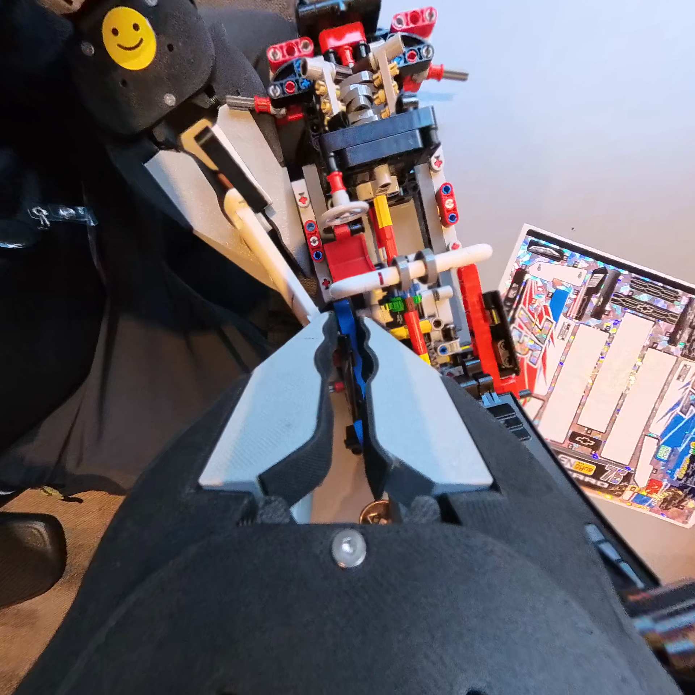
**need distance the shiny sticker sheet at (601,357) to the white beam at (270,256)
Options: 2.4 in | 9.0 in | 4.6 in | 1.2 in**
9.0 in

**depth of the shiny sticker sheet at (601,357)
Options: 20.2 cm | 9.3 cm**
20.2 cm

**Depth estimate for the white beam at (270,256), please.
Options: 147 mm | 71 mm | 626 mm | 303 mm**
147 mm

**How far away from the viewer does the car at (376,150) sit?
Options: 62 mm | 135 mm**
135 mm

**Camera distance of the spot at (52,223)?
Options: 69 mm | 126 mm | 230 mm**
230 mm

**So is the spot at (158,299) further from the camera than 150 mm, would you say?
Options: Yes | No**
Yes

